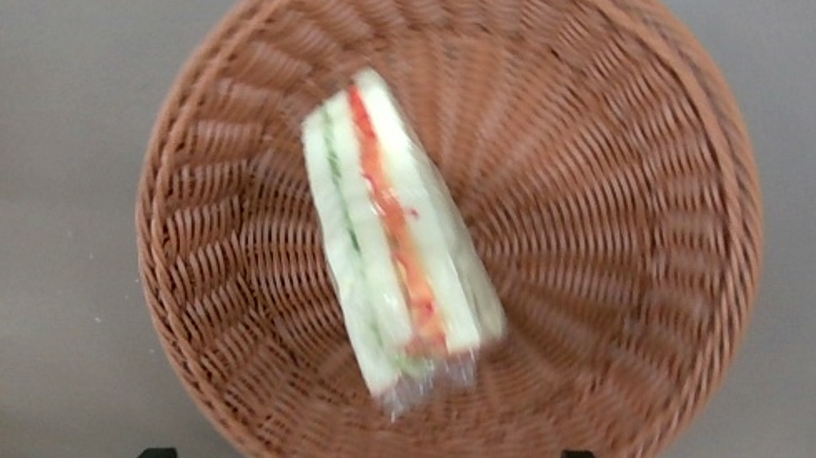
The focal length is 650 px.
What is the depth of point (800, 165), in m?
0.34
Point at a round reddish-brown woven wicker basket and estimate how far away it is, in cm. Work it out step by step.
Position in the image: (620, 229)
Edge pixels: (168, 356), (731, 95)
Size in pixels = √((731 − 168)² + (356 − 95)²) = 621 px
Real size ≈ 29.0 cm
Distance = focal length × real size ÷ size in pixels = 650 × 29.0 ÷ 621 = 30.4 cm
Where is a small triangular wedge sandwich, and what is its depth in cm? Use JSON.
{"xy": [388, 250], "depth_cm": 25.6}
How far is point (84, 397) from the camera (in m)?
0.39
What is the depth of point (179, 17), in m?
0.33
